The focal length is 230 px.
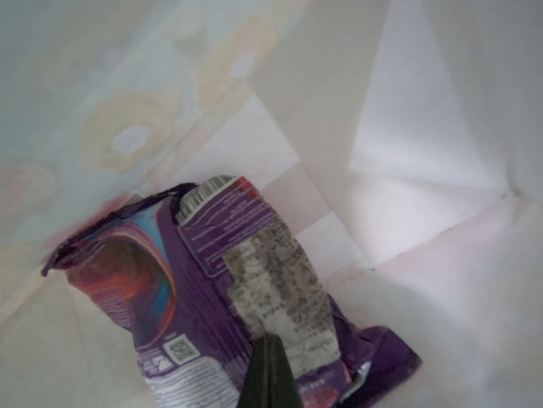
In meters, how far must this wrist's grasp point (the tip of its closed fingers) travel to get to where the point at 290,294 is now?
0.02

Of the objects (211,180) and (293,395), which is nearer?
(293,395)

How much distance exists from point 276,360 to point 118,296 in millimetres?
79

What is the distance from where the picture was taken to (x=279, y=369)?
7.1cm

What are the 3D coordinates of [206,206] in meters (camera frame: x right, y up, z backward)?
(-0.029, -0.001, -0.102)

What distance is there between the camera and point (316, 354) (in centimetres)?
9.4

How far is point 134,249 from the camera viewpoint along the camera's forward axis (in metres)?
0.10

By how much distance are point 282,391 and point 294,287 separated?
38 mm

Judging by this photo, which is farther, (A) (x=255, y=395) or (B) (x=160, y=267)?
(B) (x=160, y=267)

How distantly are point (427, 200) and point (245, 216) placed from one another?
7.7cm

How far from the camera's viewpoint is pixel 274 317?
95 millimetres

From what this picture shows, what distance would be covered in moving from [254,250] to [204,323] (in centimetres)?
3.6

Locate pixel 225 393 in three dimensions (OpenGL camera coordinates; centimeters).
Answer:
(-1.9, -7.4, -9.2)

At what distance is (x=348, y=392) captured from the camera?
3.80 inches

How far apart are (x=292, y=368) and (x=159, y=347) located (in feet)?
0.19

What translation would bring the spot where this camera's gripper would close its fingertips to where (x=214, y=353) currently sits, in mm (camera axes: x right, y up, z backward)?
(-20, -4, -1)

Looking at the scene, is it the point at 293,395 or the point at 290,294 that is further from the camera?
the point at 290,294

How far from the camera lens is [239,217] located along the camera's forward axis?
0.10 metres

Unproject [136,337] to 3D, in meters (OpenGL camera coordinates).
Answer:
(-0.060, -0.056, -0.098)

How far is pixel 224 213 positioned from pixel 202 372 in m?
0.06

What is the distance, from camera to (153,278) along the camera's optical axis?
10.2cm

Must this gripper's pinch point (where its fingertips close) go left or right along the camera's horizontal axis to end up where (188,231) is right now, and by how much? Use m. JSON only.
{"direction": "left", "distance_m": 0.034}

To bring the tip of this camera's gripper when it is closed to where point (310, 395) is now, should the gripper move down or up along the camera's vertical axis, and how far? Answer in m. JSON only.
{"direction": "down", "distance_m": 0.021}

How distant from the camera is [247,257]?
0.324 feet

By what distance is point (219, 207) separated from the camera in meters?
0.10
